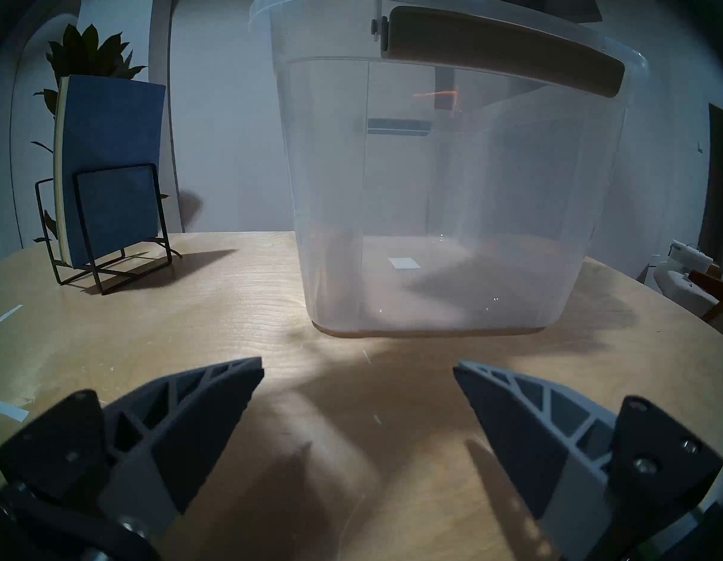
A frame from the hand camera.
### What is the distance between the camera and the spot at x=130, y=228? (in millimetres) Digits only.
348

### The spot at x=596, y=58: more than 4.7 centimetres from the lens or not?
Yes

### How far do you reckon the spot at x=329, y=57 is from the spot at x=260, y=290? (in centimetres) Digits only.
23.8

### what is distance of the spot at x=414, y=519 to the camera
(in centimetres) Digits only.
10.7

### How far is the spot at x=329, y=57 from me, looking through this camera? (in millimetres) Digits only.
142

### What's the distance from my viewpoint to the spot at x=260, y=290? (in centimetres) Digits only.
31.7

